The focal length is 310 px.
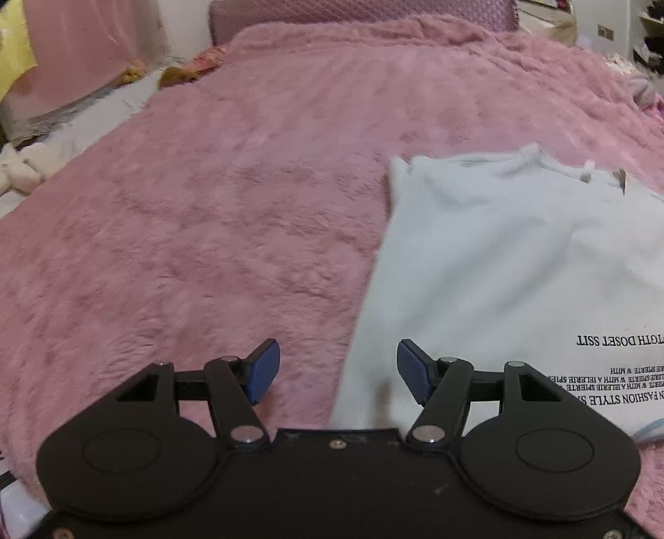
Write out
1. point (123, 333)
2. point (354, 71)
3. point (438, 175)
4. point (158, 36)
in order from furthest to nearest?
point (158, 36), point (354, 71), point (438, 175), point (123, 333)

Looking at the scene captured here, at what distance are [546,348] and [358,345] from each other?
13.3cm

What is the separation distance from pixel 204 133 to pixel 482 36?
136.2cm

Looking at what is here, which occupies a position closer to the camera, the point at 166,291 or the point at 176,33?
the point at 166,291

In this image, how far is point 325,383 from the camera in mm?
193

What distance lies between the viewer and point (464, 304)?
0.689ft

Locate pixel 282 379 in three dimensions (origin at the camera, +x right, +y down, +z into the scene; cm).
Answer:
(-3.7, 7.1, 19.8)

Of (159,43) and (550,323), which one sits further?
(159,43)

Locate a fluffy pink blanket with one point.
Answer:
(208, 207)

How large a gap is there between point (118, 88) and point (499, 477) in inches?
68.20

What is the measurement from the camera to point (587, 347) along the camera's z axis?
16.7cm

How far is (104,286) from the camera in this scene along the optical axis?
273 mm

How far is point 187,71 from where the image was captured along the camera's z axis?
1183 millimetres

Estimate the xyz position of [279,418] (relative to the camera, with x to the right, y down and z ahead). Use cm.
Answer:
(-3.8, 9.3, 18.0)

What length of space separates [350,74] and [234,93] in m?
0.316

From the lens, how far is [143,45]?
3.507 feet

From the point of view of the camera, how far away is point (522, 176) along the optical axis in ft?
1.030

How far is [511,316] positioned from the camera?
19.7 centimetres
